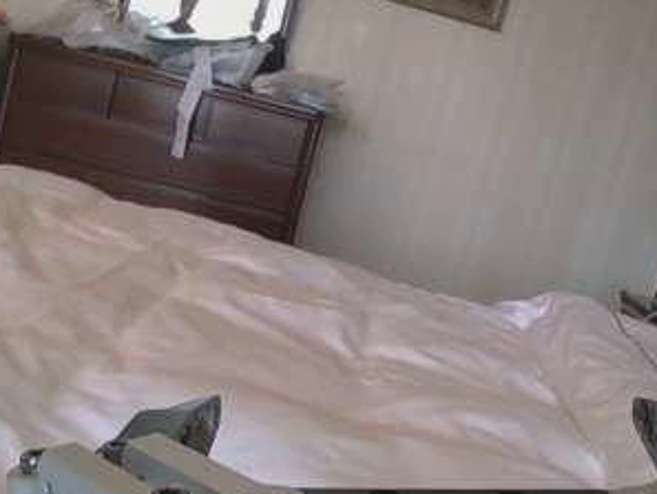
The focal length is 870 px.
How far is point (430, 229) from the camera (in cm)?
378.1
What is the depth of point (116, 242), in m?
1.395
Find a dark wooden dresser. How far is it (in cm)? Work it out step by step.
Location: (89, 118)
Edges: (6, 97), (305, 176)
Apparent size = sqrt((305 - 6)**2 + (176 - 97)**2) = 309 px
Real size ~ 113.5 cm
Distance = focal length * real size / apparent size = 870 * 113.5 / 309 = 319.6 cm
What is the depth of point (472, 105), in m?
3.724
